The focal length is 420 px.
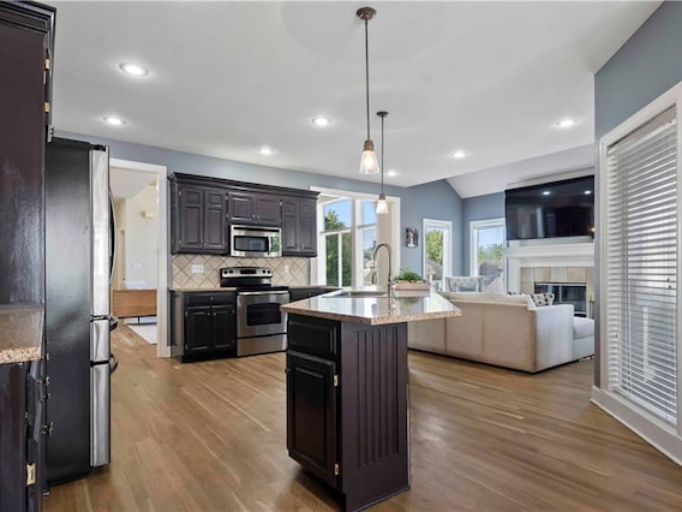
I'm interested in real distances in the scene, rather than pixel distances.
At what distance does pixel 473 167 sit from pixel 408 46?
395 cm

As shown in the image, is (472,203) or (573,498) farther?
(472,203)

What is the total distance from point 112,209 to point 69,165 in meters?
0.32

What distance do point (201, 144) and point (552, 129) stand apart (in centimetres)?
410

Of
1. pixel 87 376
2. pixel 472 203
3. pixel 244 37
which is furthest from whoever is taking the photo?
pixel 472 203

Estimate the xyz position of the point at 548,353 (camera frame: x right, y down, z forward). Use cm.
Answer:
(214, 101, 432)

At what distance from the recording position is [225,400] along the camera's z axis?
3.55m

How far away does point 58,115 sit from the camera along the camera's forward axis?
4214mm

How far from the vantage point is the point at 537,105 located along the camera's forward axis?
156 inches

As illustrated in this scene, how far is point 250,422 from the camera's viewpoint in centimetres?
304

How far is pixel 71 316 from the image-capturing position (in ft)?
7.32

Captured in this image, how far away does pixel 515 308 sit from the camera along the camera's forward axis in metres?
4.25

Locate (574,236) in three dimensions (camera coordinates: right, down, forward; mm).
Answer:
(4033, -342, 7209)

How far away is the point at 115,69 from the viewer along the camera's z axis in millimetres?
3228

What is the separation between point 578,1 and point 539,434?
265cm

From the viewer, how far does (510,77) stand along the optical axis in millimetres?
3371

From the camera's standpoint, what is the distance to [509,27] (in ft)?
8.73

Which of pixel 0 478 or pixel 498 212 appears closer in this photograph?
pixel 0 478

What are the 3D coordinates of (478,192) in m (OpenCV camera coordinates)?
(2.97, -1.36, 9.05)

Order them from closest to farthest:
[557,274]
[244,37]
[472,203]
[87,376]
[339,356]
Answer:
[339,356] < [87,376] < [244,37] < [557,274] < [472,203]

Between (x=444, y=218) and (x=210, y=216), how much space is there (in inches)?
206

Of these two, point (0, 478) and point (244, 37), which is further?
point (244, 37)

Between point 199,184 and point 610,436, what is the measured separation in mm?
4854
